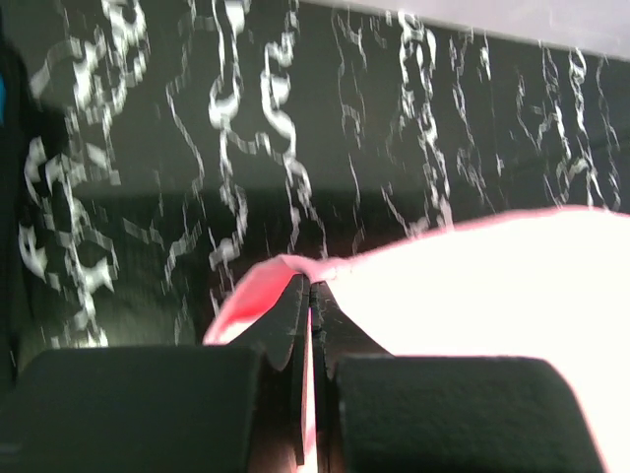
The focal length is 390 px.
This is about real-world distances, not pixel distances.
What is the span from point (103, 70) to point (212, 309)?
0.17 m

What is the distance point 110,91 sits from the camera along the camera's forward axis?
250 millimetres

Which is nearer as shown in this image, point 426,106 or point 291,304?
point 291,304

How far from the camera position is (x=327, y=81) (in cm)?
30.7

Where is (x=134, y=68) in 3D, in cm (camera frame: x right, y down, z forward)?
(-12.3, -11.5, 25.6)

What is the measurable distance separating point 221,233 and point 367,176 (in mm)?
126

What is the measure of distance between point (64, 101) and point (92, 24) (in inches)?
2.21

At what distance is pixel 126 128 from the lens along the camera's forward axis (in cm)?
25.2

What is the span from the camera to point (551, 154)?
15.57 inches

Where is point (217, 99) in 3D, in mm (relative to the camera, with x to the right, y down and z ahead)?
(-71, -101, 275)

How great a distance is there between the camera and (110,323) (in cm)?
24.1

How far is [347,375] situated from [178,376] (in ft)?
0.06

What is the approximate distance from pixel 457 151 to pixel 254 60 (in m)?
0.19

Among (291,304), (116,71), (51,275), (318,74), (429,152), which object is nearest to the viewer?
(291,304)

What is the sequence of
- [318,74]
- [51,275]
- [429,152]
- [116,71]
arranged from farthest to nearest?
[429,152]
[318,74]
[116,71]
[51,275]

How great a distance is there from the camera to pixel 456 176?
0.35m

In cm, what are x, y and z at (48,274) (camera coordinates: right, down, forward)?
(-16.3, 2.1, 23.1)

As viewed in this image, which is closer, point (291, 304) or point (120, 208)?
point (291, 304)

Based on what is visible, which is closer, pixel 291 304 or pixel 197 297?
pixel 291 304

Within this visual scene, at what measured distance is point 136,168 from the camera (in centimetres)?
25.2

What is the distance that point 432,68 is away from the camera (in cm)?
34.7

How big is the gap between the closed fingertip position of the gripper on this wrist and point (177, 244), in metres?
0.14

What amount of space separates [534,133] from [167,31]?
35.0 cm

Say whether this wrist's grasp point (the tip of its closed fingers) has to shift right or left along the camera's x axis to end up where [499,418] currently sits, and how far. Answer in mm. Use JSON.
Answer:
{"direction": "right", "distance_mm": 17}

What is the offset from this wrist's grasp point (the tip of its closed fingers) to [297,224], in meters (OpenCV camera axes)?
(-0.012, -0.031, 0.141)

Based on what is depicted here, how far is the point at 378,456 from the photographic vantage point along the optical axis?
0.04m

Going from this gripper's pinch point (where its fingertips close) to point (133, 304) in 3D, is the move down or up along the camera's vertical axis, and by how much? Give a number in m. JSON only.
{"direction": "down", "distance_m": 0.022}
